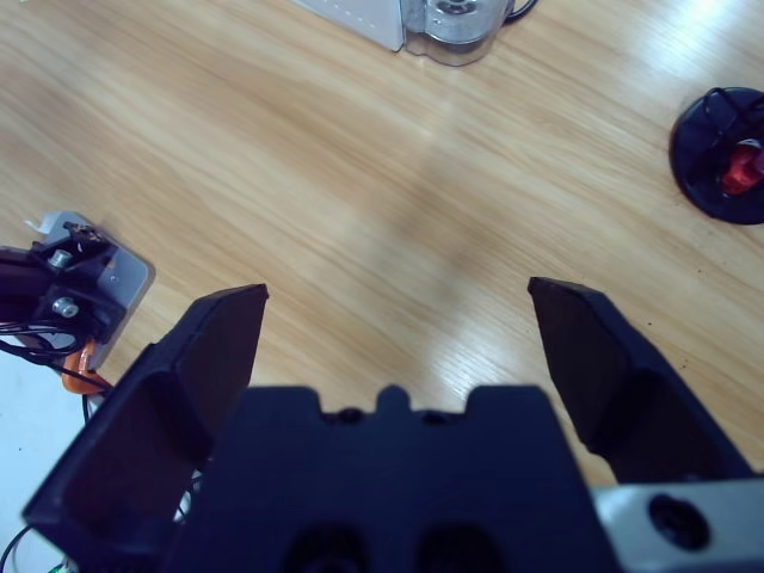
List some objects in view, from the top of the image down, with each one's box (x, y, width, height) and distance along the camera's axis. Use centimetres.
1. clear plastic container: [401, 0, 114, 66]; 26.7 cm
2. red object: [721, 144, 43, 52]; 23.7 cm

